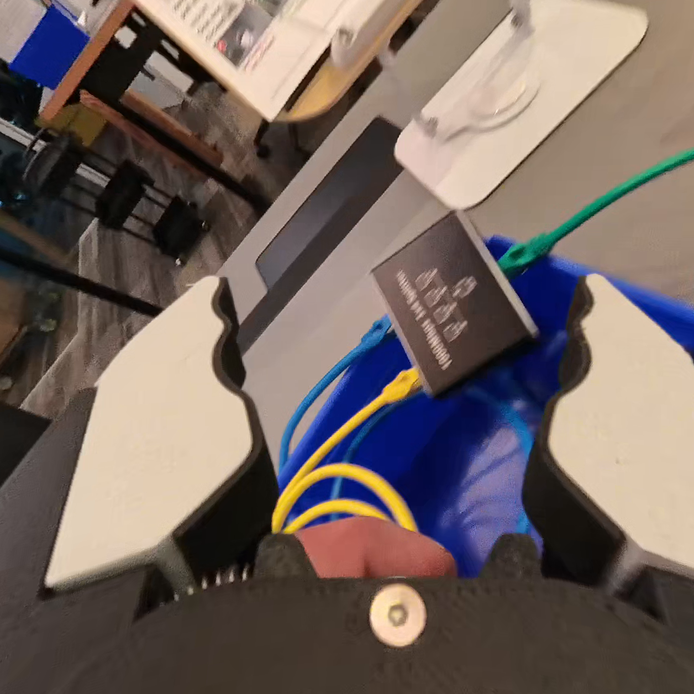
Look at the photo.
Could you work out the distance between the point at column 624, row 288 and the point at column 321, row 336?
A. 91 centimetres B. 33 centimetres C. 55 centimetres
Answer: B
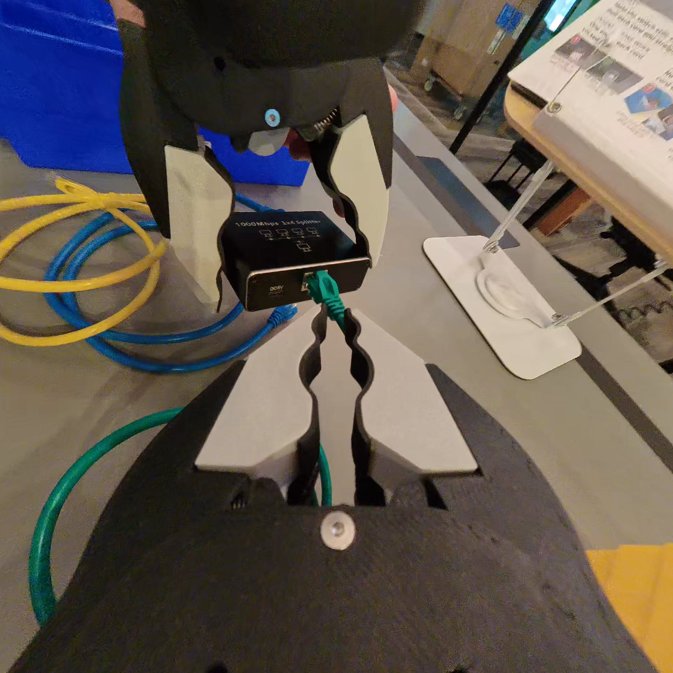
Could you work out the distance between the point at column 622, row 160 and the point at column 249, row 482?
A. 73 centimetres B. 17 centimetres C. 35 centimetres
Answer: C
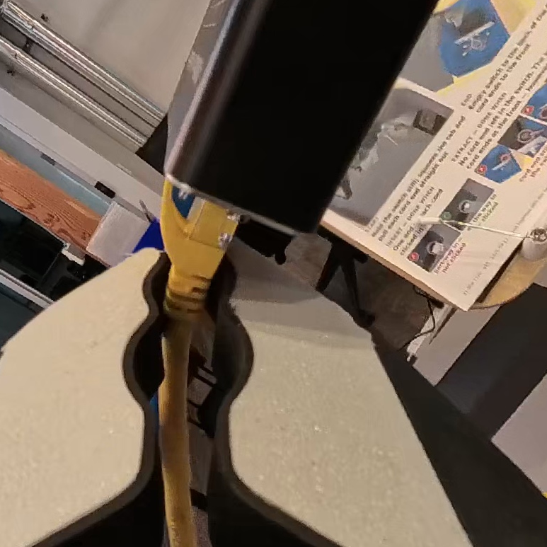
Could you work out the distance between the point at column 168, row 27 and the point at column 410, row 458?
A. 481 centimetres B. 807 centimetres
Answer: A
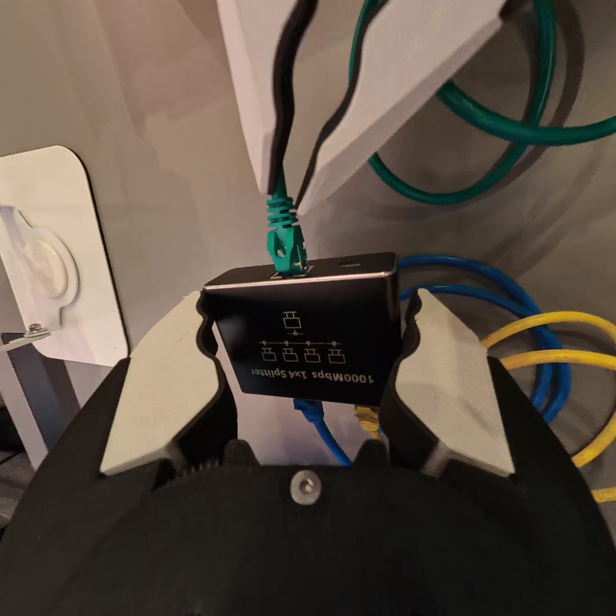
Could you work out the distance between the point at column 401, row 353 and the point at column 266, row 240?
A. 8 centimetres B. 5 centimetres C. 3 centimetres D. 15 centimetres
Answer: D
